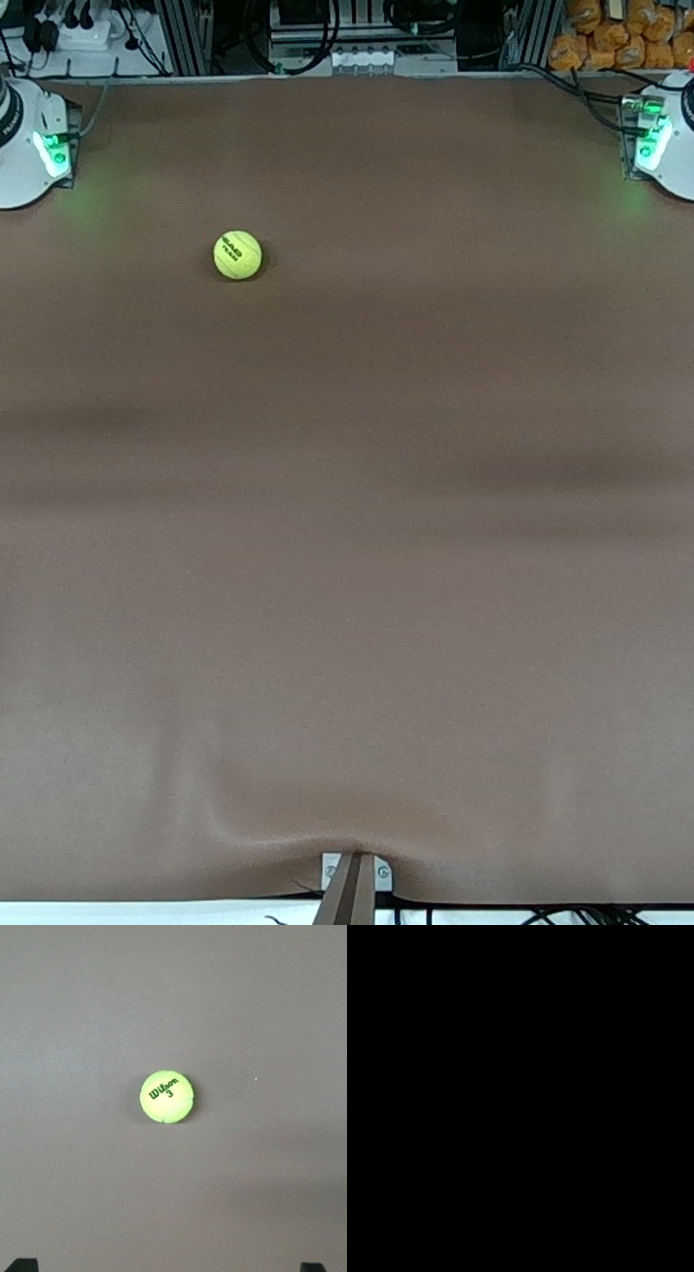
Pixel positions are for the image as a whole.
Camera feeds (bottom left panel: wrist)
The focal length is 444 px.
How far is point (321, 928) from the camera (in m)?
0.595
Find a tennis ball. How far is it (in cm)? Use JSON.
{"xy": [167, 1096], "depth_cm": 55.1}
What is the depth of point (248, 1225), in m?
0.622
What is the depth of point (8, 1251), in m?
0.628
